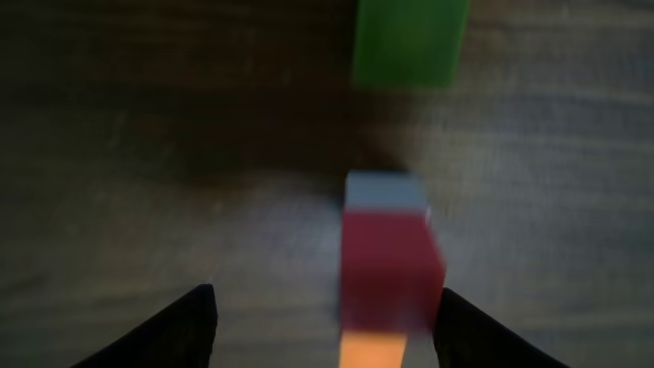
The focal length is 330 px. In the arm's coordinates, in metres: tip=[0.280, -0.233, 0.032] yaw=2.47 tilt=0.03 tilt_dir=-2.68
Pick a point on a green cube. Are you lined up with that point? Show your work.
Green cube: at (410, 41)
Where the gripper would land: (325, 227)
Offset right in the picture ≈ 0.022 m
Offset up in the picture ≈ 0.070 m
Picture right, in the arm's axes = (cos(yaw), sin(yaw)) = (cos(2.47), sin(2.47)) = (-0.783, 0.622)
Picture up, in the arm's axes = (-sin(yaw), cos(yaw)) = (-0.622, -0.783)
Move = offset right × picture right + offset up × picture up = 0.022 × (-0.783, 0.622) + 0.070 × (-0.622, -0.783) = (-0.061, -0.041) m
New position = tip + move = (0.280, -0.233) + (-0.061, -0.041) = (0.219, -0.274) m
Length of the move = √((-0.061)² + (-0.041)²) = 0.073 m
Lined up (within 0.02 m)? 0.073 ≥ 0.02, so no
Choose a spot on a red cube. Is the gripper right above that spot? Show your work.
Red cube: at (388, 271)
Where the gripper would land: (325, 227)
Offset right in the picture ≈ 0.017 m
Offset up in the picture ≈ 0.020 m, after correcting for the viewing angle (in raw pixels, the point is below the landing spot)
Picture right, in the arm's axes = (cos(yaw), sin(yaw)) = (cos(2.47), sin(2.47)) = (-0.783, 0.622)
Picture up, in the arm's axes = (-sin(yaw), cos(yaw)) = (-0.622, -0.783)
Move = offset right × picture right + offset up × picture up = 0.017 × (-0.783, 0.622) + 0.020 × (-0.622, -0.783) = (-0.026, -0.005) m
New position = tip + move = (0.280, -0.233) + (-0.026, -0.005) = (0.254, -0.238) m
Length of the move = √((-0.026)² + (-0.005)²) = 0.026 m
Lined up (within 0.02 m)? 0.026 ≥ 0.02, so no
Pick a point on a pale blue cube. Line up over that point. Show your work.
Pale blue cube: at (385, 191)
Where the gripper would land: (325, 227)
Offset right in the picture ≈ 0.021 m
Offset up in the picture ≈ 0.022 m
Picture right, in the arm's axes = (cos(yaw), sin(yaw)) = (cos(2.47), sin(2.47)) = (-0.783, 0.622)
Picture up, in the arm's axes = (-sin(yaw), cos(yaw)) = (-0.622, -0.783)
Move = offset right × picture right + offset up × picture up = 0.021 × (-0.783, 0.622) + 0.022 × (-0.622, -0.783) = (-0.030, -0.004) m
New position = tip + move = (0.280, -0.233) + (-0.030, -0.004) = (0.250, -0.237) m
Length of the move = √((-0.030)² + (-0.004)²) = 0.030 m
Already lined up (within 0.02 m)? 0.030 ≥ 0.02, so no
